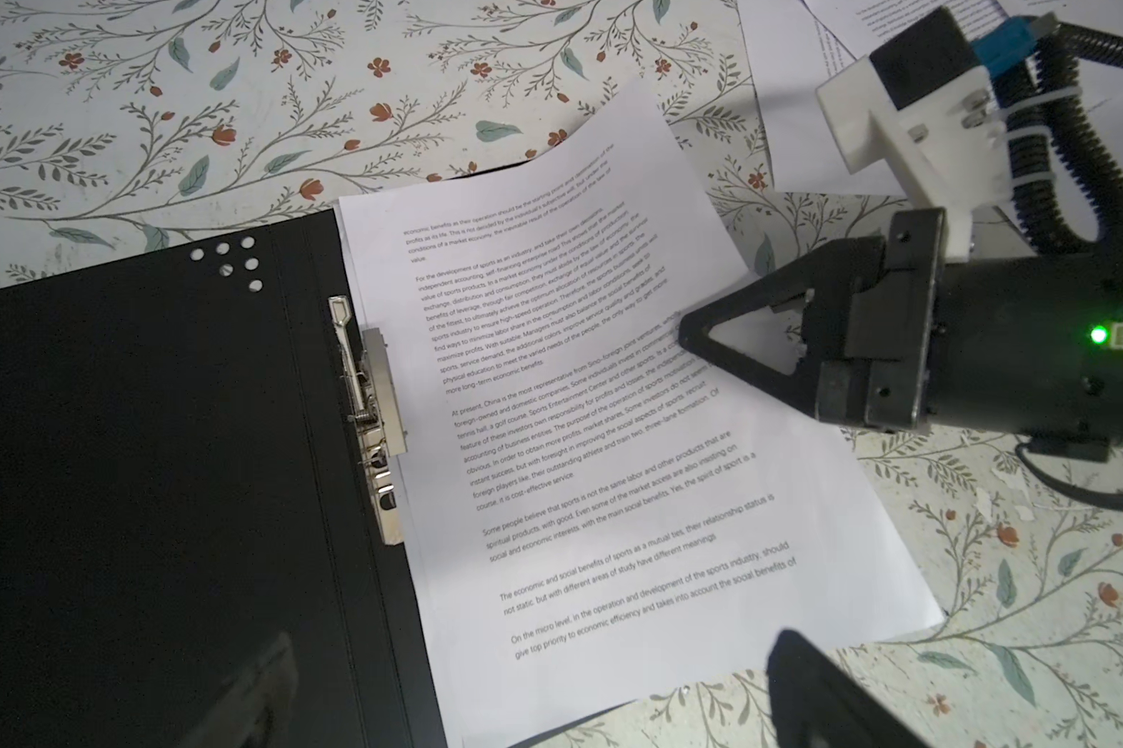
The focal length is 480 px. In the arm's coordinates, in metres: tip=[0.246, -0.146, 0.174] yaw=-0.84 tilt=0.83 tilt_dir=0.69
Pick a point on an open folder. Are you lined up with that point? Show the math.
Open folder: pixel (66, 475)
Spot straight below the gripper: (512, 611)
Offset right in the picture ≈ -0.236 m
Offset up in the picture ≈ 0.064 m
Picture right, in the arm's axes = (cos(yaw), sin(yaw)) = (cos(-0.84), sin(-0.84)) = (0.667, -0.745)
Picture up, in the arm's axes = (-sin(yaw), cos(yaw)) = (0.745, 0.667)
Move = offset right × picture right + offset up × picture up = -0.236 × (0.667, -0.745) + 0.064 × (0.745, 0.667) = (-0.110, 0.219) m
New position = tip + move = (0.246, -0.146) + (-0.110, 0.219) = (0.136, 0.073) m
Distance to move = √((-0.110)² + 0.219²) = 0.245 m
Lined up (within 0.02 m)? 0.245 ≥ 0.02, so no
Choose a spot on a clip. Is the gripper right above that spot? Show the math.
Clip: pixel (373, 415)
Spot straight below the gripper: (512, 611)
Offset right in the picture ≈ -0.077 m
Offset up in the picture ≈ 0.094 m
Picture right, in the arm's axes = (cos(yaw), sin(yaw)) = (cos(-0.84), sin(-0.84)) = (0.667, -0.745)
Picture up, in the arm's axes = (-sin(yaw), cos(yaw)) = (0.745, 0.667)
Move = offset right × picture right + offset up × picture up = -0.077 × (0.667, -0.745) + 0.094 × (0.745, 0.667) = (0.019, 0.120) m
New position = tip + move = (0.246, -0.146) + (0.019, 0.120) = (0.265, -0.026) m
Distance to move = √(0.019² + 0.120²) = 0.121 m
Lined up (within 0.02 m)? 0.121 ≥ 0.02, so no
